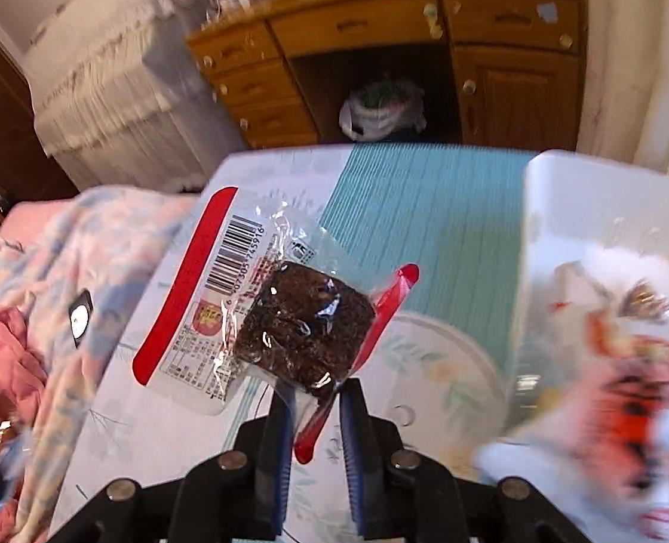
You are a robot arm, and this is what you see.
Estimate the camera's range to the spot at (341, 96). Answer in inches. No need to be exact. 50 in
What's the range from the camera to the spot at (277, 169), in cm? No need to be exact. 45 cm
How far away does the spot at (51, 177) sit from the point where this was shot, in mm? 2340 mm
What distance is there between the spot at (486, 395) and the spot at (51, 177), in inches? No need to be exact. 134 in
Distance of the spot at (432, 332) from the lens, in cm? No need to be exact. 27 cm
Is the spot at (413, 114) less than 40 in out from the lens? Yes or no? No
